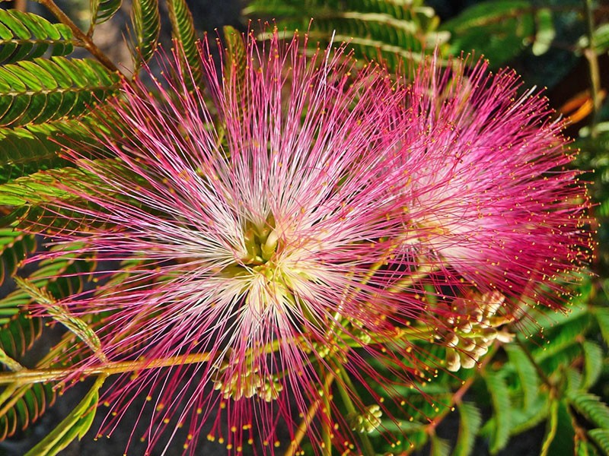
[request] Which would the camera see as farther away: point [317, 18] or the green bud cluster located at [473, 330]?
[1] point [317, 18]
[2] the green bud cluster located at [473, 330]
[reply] 1
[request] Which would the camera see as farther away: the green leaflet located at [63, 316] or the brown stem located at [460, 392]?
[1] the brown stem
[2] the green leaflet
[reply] 1
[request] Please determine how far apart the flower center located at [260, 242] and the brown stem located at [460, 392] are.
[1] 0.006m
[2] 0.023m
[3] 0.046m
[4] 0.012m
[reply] 3
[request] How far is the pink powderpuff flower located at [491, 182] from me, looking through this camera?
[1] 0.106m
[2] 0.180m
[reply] 1
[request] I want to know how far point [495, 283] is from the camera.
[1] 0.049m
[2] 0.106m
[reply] 2
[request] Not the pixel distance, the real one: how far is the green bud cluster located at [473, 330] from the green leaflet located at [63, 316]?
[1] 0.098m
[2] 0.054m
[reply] 2
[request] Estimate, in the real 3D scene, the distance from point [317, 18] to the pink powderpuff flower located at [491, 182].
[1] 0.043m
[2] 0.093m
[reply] 1
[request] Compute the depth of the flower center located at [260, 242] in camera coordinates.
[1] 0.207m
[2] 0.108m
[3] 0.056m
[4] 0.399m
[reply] 2
